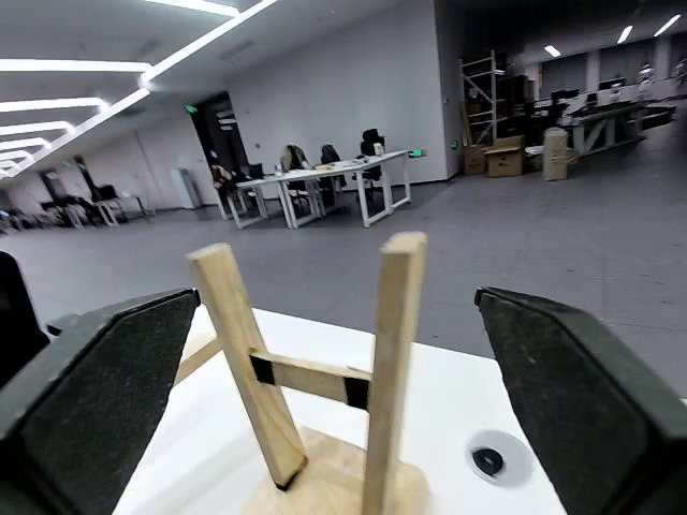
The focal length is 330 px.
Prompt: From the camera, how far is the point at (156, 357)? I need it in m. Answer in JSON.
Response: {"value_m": 0.079}

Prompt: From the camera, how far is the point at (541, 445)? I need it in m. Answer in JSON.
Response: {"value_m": 0.071}

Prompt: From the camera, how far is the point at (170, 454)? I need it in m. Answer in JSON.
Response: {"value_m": 0.388}

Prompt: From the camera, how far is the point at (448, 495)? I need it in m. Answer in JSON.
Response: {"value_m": 0.286}

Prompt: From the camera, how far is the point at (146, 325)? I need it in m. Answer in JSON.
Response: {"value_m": 0.076}

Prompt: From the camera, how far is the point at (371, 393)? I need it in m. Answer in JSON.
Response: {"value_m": 0.180}

